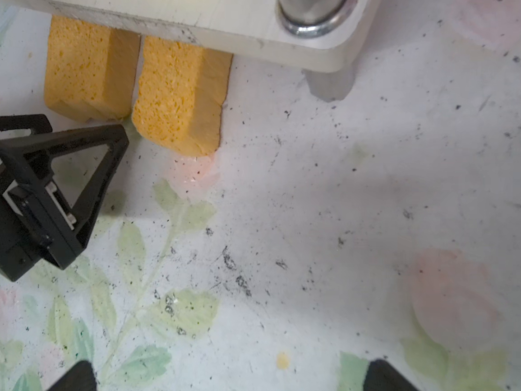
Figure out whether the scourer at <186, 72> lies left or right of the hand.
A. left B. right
A
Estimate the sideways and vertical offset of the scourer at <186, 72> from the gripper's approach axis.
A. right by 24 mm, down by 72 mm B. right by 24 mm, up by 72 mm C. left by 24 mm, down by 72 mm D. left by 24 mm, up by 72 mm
D
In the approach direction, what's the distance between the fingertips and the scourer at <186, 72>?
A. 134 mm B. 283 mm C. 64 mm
A
